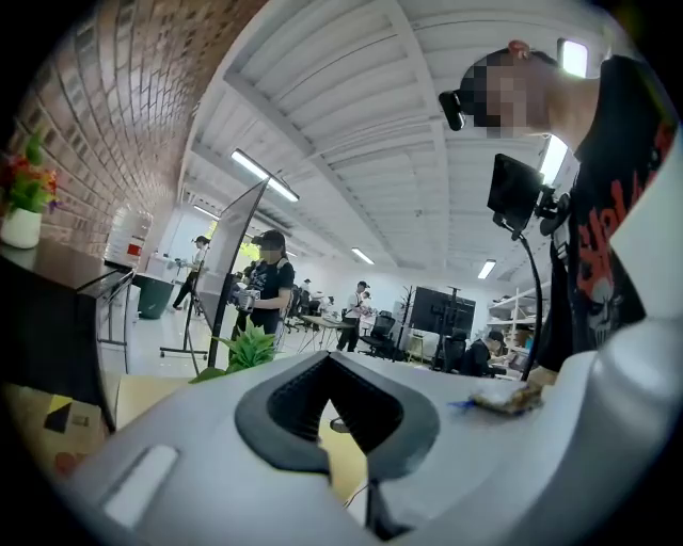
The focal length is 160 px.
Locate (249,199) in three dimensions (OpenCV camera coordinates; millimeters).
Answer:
(-583, -443, 864)

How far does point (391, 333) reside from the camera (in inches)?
145.05

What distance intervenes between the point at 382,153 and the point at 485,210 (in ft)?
5.792

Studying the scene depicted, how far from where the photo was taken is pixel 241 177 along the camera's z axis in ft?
8.703

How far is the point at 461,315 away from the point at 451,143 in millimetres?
2505

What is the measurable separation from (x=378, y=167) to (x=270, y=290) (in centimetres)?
204.2

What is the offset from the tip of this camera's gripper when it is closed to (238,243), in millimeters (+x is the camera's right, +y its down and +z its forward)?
(-532, -192, 605)

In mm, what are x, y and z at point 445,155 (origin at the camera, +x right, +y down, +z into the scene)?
(1032, -1181, 1257)

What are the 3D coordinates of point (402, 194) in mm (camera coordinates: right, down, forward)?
(934, -1215, 2314)

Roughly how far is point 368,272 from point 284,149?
386.0cm

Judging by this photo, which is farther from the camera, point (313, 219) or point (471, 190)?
point (313, 219)

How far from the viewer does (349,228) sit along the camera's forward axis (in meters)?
4.045

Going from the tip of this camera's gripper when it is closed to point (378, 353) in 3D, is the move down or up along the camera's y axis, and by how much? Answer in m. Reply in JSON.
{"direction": "down", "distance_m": 1.913}

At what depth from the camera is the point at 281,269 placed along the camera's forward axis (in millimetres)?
1252

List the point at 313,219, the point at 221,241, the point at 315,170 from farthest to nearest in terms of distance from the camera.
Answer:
the point at 313,219 → the point at 315,170 → the point at 221,241

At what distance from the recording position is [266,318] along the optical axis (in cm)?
120.4

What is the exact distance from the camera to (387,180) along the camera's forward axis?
2.142 meters

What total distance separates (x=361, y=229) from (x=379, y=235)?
18.78 inches

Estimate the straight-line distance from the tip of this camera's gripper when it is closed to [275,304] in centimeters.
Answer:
121.1

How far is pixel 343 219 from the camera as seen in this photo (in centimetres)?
365.6

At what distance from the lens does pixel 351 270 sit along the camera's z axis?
501.5 centimetres

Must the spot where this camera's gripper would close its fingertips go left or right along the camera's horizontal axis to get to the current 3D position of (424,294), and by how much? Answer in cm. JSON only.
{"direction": "right", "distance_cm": 134.3}

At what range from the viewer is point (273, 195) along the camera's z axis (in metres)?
3.286

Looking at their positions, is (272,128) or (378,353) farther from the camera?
(378,353)

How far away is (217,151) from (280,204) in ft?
5.672

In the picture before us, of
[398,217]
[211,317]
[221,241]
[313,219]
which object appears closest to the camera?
[211,317]
